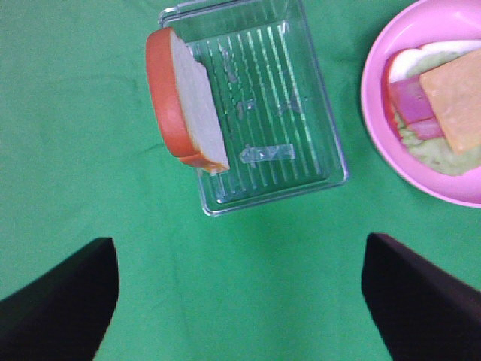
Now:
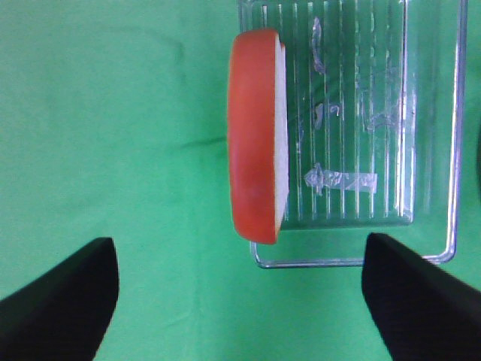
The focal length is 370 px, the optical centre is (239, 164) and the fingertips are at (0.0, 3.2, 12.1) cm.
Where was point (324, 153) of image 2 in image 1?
[250, 137]
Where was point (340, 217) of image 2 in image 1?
[274, 183]
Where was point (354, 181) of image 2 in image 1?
[276, 152]
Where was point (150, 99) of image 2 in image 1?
[117, 121]
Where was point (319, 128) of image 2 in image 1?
[242, 120]
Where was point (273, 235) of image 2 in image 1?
[193, 148]
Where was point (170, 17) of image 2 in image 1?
[124, 64]
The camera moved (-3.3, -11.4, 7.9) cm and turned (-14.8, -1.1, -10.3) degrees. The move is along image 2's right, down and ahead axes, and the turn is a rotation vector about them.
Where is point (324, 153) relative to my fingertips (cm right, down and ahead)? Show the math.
Same point in image 1: (250, 137)
Lens distortion: small
With the camera's turn undone = (250, 137) rotated by (14.8, 1.1, 10.3) degrees = (272, 41)
Shift in y = 41 - 153 = -112 px
Pixels from centre = 41 - 164 = -123 px
Depth = (focal length × move down - pixels from centre × move ahead) / shift = (370 × (-11.4) - (-123) × 7.9) / (-112) = (-4218 - (-971.7)) / (-112) = -3246.3 / (-112) = 29.0 cm
Right of the camera = (x - centre x) × depth / focal length = (324 - 239) × 29.0 / 370 = 6.7 cm
Down from the camera = (y - centre y) × depth / focal length = (153 - 164) × 29.0 / 370 = -0.9 cm
Offset = (right, down, depth) - fingertips = (6.7, -0.9, 29.0) - (0.0, 3.2, 12.1) = (6.7, -4.1, 16.9) cm
Would closing now pinch that exact spot? no
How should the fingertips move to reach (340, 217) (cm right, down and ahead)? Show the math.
Same point in image 1: (274, 183)
Lens distortion: small
With the camera's turn undone = (274, 183) rotated by (14.8, 1.1, 10.3) degrees = (287, 94)
Shift in y = 94 - 217 = -123 px
Pixels from centre = 94 - 164 = -70 px
Depth = (focal length × move down - pixels from centre × move ahead) / shift = (370 × (-11.4) - (-70) × 7.9) / (-123) = (-4218 - (-553)) / (-123) = -3665 / (-123) = 29.8 cm
Right of the camera = (x - centre x) × depth / focal length = (340 - 239) × 29.8 / 370 = 8.1 cm
Down from the camera = (y - centre y) × depth / focal length = (217 - 164) × 29.8 / 370 = 4.3 cm
Offset = (right, down, depth) - fingertips = (8.1, 4.3, 29.8) - (0.0, 3.2, 12.1) = (8.1, 1.1, 17.7) cm
Would closing now pinch that exact spot? no
